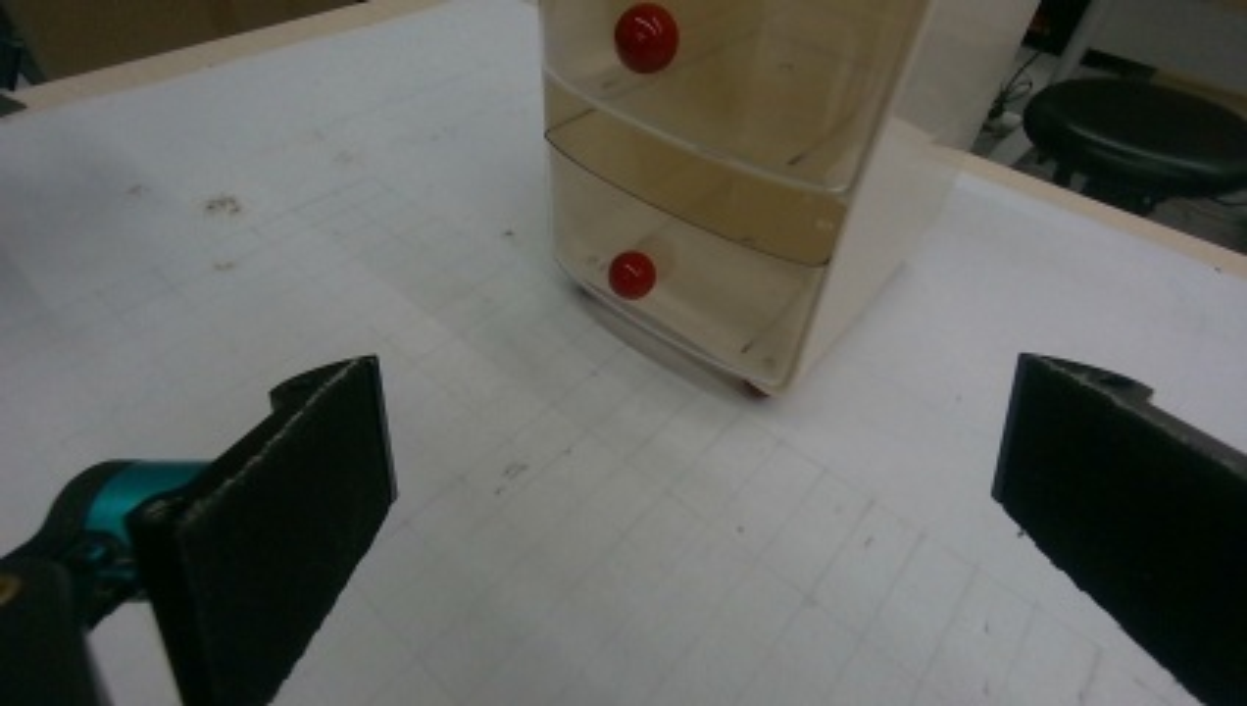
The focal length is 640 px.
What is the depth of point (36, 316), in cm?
27.9
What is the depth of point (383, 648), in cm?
18.8
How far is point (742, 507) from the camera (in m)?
0.23
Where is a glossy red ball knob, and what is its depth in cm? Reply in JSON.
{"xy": [648, 33], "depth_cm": 16.7}
